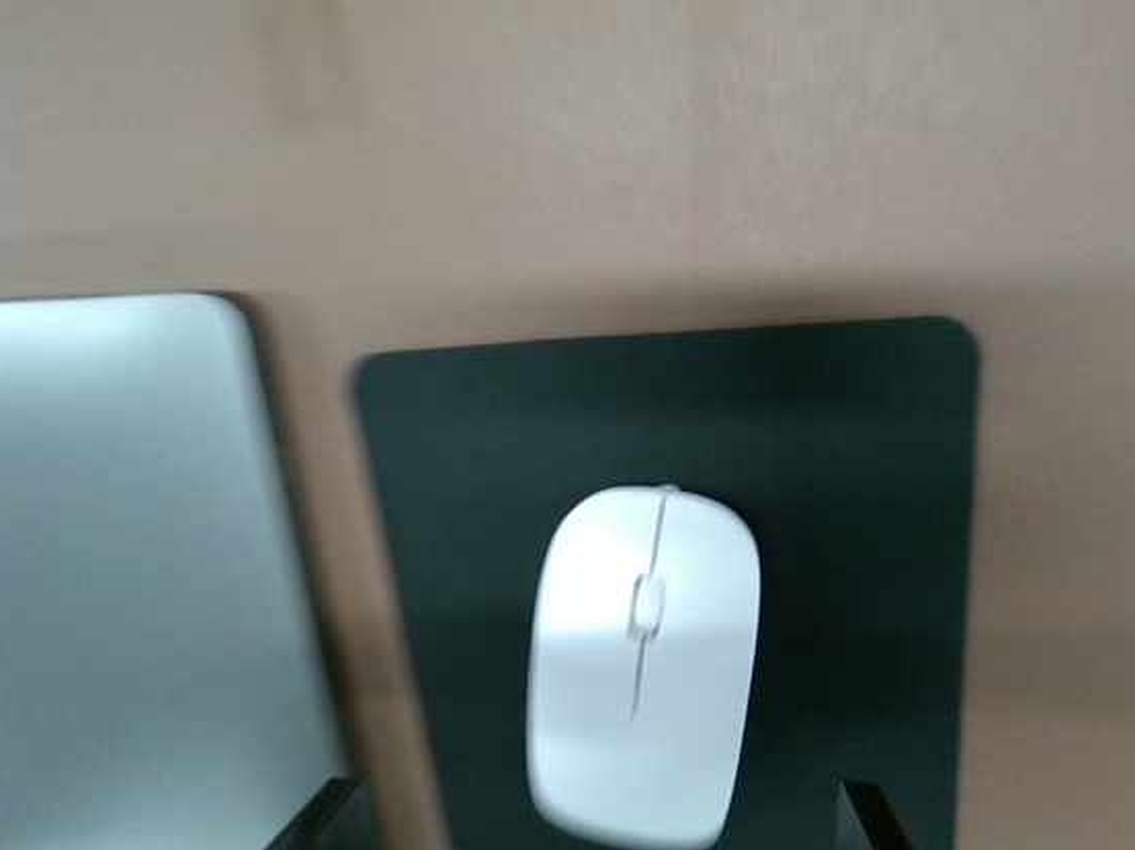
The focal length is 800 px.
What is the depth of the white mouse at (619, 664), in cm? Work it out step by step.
True size ≈ 6.2 cm
Endpoints: (530, 651), (751, 683)
Apparent size = √((751 - 530)² + (683 - 651)²) = 223 px
Depth = focal length × true size / apparent size = 800 × 6.2 / 223 = 22.2 cm
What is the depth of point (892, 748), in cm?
23.1
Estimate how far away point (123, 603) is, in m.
0.237
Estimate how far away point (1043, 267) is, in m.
0.183
